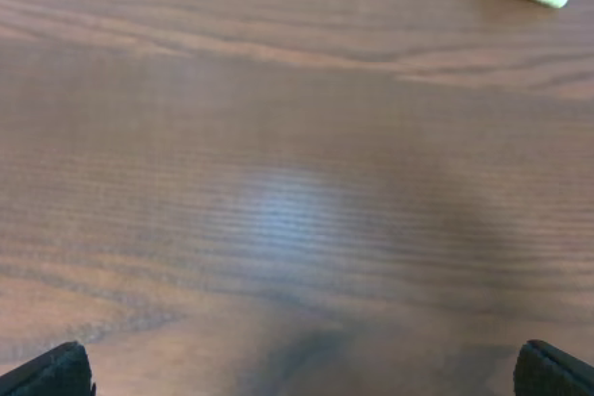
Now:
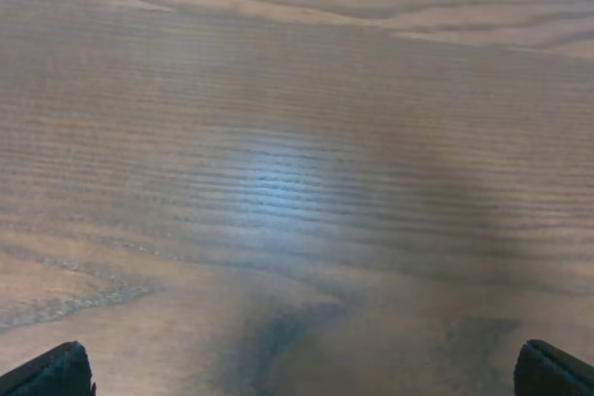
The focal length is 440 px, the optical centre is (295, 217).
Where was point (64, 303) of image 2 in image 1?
[95, 328]
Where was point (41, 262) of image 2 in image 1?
[74, 291]
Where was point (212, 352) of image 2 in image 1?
[229, 375]
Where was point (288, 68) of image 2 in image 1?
[298, 110]
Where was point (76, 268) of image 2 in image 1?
[106, 296]
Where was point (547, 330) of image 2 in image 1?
hidden
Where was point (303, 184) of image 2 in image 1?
[312, 219]
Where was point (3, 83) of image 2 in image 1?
[40, 125]
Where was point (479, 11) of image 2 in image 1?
[477, 54]
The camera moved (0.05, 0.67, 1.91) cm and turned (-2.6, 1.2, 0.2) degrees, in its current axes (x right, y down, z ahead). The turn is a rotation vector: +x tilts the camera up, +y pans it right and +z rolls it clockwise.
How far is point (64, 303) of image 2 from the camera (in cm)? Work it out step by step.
In image 1: (95, 328)
Lens distortion: small
With the camera's turn undone = (95, 328) rotated by (2.6, -1.2, -0.2) degrees = (86, 309)
Disparity in x = 86 - 64 = 22 px
Pixels from centre = 86 - 295 = -209 px
Depth = (focal length × move right - pixels from centre × move ahead) / disparity = (440 × 0.05 - (-209) × 1.91) / 22 = (22 - (-399.19)) / 22 = 421.19 / 22 = 19.1 cm
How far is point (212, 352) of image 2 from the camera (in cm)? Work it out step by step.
In image 1: (229, 375)
Lens distortion: small
With the camera's turn undone = (229, 375) rotated by (2.6, -1.2, -0.2) degrees = (221, 354)
Disparity in x = 221 - 212 = 9 px, too small to triangulate
Estimated depth ≈ 17.9 cm
